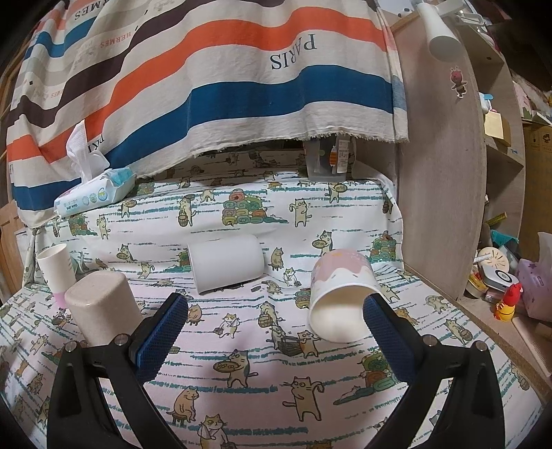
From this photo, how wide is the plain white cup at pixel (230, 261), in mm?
71 millimeters
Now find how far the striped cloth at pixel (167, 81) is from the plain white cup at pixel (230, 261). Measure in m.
0.356 meters
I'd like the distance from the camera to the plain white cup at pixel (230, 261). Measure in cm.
30.4 centimeters
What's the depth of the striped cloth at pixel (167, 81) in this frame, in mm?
285 millimeters
